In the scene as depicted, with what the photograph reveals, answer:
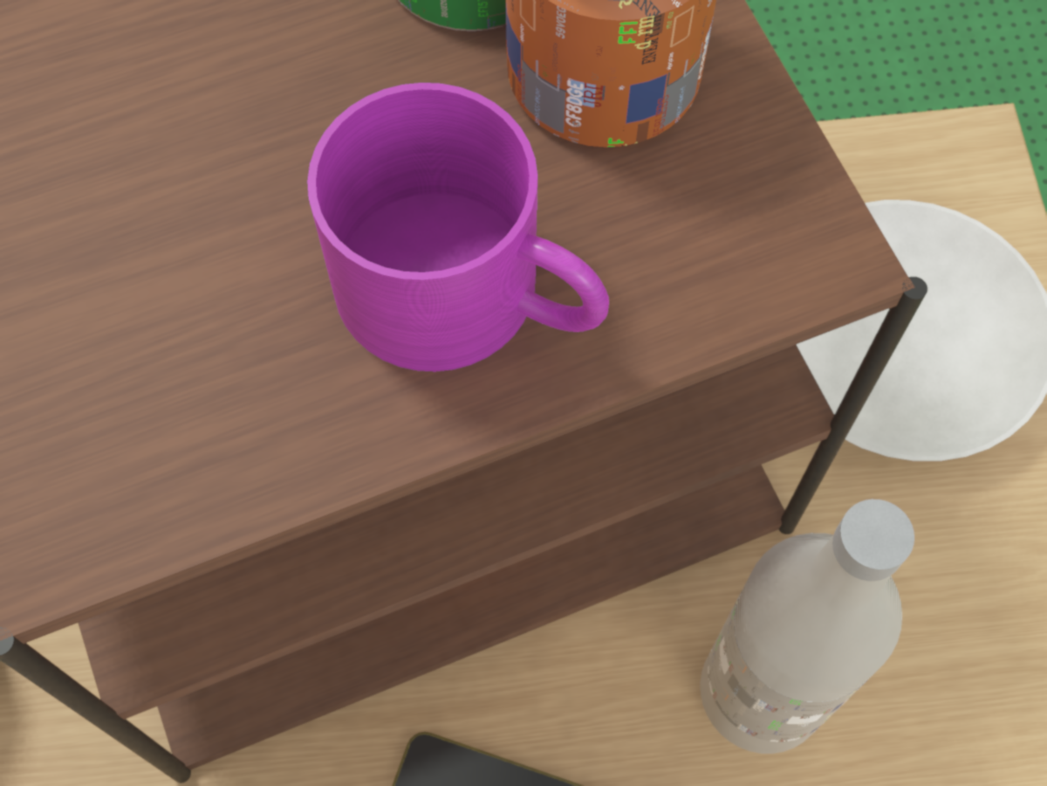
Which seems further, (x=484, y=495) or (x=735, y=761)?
(x=735, y=761)

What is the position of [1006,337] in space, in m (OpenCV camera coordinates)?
(0.317, -0.036, 0.939)

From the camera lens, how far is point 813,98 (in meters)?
2.034

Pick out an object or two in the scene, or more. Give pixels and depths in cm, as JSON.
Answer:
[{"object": "bowl", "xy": [949, 345], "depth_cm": 94.7}, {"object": "mug", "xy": [433, 214], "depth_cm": 61.6}]

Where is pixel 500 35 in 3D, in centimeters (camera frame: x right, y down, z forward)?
(-1.1, -16.4, 65.9)

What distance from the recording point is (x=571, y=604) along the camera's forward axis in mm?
867

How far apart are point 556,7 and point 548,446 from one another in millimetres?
260

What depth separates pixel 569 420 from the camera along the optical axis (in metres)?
0.582

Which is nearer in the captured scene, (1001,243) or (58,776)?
(58,776)

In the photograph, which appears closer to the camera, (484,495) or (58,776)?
(484,495)

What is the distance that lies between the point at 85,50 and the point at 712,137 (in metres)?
0.289

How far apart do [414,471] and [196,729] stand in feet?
1.129

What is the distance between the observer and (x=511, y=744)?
2.780 ft

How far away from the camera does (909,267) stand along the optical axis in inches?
38.04

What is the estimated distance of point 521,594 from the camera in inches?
34.23

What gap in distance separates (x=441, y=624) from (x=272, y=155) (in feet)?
1.118

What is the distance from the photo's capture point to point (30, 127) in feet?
2.093

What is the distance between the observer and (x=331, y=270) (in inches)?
21.84
